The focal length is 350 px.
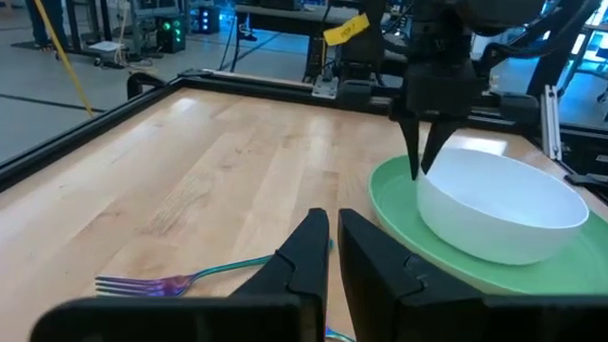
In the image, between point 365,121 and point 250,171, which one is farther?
point 365,121

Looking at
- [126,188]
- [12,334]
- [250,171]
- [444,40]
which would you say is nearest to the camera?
[12,334]

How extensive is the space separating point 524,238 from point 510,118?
108 millimetres

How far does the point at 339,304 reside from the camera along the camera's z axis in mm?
285

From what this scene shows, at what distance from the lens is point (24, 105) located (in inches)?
105.25

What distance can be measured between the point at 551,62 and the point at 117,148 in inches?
30.22

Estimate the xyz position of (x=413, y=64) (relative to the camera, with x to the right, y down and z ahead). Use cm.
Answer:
(9.9, -9.6, 31.3)

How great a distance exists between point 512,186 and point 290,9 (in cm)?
93.5

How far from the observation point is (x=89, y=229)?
32.9 cm

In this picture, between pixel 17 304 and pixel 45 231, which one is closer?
pixel 17 304

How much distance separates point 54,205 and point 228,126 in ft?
0.97

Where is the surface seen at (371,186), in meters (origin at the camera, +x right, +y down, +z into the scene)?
(0.072, 0.017, 0.378)

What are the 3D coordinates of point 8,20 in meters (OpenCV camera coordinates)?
(-4.148, -2.116, 4.802)

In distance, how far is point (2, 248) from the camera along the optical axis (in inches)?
11.65

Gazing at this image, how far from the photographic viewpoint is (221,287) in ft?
0.94

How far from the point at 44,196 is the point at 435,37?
1.384ft

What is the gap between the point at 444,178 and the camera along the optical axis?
41.4 centimetres

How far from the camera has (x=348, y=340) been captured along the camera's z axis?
0.837 ft

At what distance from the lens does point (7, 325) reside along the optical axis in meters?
0.24

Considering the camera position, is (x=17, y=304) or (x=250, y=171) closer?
(x=17, y=304)

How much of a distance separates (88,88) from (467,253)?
12.066 feet

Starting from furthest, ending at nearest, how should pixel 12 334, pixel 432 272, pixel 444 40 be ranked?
1. pixel 444 40
2. pixel 12 334
3. pixel 432 272

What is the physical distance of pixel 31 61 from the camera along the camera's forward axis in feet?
12.37
